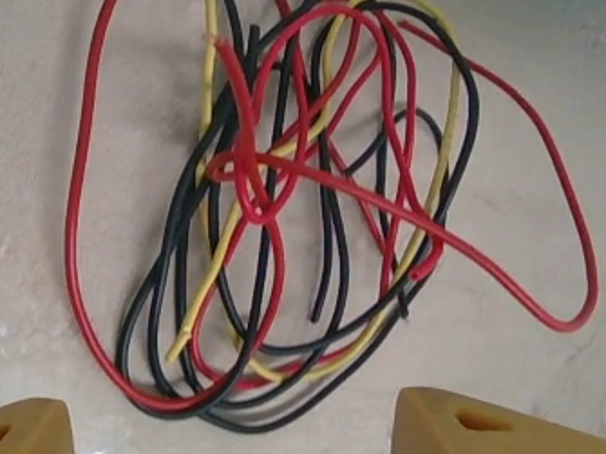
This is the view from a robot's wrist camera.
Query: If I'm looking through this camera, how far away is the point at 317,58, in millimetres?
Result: 259 millimetres
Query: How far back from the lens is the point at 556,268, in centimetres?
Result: 42.5 centimetres
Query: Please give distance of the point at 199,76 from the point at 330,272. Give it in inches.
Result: 3.7 inches
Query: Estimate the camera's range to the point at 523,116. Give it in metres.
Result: 0.381 metres
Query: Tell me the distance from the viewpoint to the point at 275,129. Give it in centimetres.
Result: 24.5 centimetres
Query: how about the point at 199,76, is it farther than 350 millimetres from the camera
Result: nope
